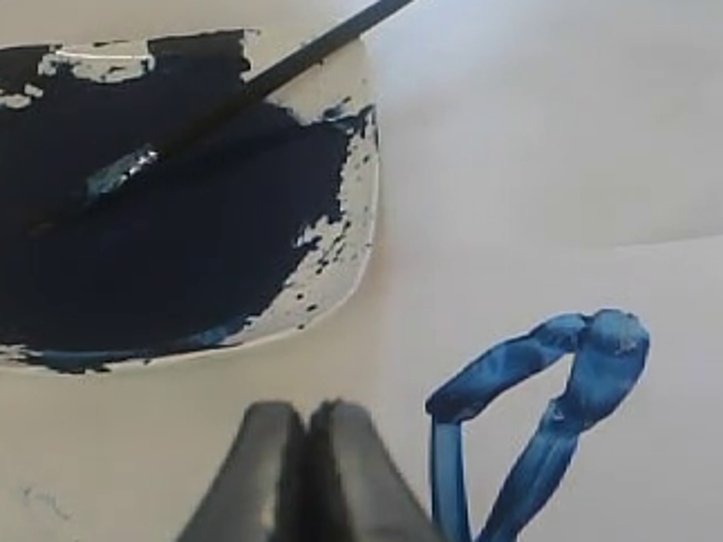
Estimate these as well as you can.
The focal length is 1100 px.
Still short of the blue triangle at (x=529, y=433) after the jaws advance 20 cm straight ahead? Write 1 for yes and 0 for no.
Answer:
1
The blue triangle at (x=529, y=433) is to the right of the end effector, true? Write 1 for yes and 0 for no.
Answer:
1
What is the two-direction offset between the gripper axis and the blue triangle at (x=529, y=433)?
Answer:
right by 8.9 cm, down by 16.2 cm
